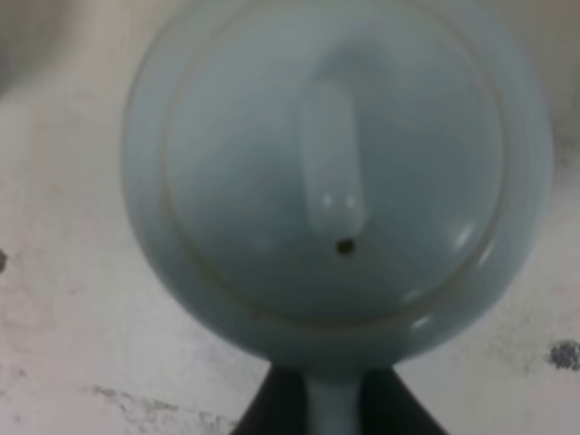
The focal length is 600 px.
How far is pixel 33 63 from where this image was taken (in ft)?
0.525

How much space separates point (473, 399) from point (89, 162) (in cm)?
12.7

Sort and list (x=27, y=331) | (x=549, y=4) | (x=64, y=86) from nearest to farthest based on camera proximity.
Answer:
(x=549, y=4) → (x=64, y=86) → (x=27, y=331)

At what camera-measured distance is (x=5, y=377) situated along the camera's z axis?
19.1cm

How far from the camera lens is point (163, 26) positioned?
0.153 m

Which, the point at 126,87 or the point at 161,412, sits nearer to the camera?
the point at 126,87

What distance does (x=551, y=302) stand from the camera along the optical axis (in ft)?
0.530

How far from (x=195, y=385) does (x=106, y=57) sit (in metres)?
0.098

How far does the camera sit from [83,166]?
0.167m

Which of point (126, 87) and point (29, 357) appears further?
point (29, 357)

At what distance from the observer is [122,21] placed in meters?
0.154

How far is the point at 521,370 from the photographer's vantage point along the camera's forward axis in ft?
0.553

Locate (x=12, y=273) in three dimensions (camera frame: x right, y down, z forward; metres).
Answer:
(-0.082, 0.017, 0.179)

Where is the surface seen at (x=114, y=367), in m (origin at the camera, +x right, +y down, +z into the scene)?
(-0.053, 0.046, 0.185)

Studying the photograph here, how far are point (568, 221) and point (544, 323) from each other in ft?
0.096

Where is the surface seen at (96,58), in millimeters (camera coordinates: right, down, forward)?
(-50, -41, 158)

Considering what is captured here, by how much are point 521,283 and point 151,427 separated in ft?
0.393

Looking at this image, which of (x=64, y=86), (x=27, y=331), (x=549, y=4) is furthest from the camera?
(x=27, y=331)

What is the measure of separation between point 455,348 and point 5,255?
13.2cm

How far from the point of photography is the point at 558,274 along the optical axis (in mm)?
159

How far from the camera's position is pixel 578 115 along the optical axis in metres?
0.147

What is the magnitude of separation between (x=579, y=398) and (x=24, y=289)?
0.163 metres

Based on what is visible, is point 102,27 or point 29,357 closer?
point 102,27
